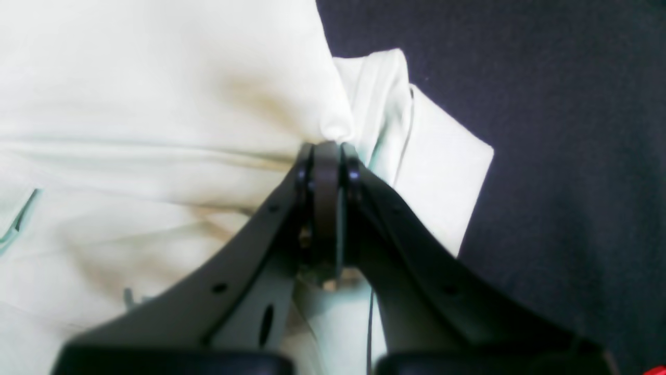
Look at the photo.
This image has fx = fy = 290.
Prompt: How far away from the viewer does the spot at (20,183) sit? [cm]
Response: Approximately 11.1 centimetres.

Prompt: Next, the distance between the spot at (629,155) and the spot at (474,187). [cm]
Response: Approximately 7.8 centimetres.

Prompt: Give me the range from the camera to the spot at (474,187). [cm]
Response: Approximately 13.5 centimetres.

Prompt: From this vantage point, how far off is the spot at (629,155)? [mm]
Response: Approximately 135 millimetres.

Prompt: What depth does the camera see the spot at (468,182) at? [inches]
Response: Approximately 5.3 inches.

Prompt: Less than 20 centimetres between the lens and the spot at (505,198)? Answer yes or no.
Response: Yes.

